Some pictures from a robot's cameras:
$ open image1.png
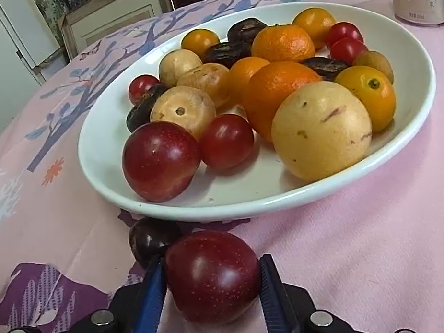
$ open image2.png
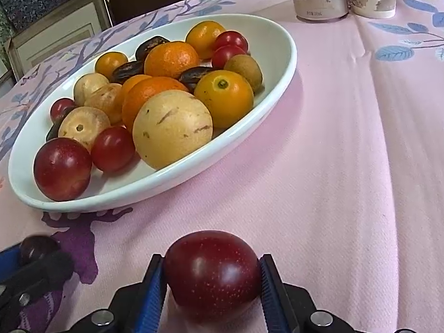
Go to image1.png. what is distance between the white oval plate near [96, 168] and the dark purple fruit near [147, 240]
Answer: ~6.8 centimeters
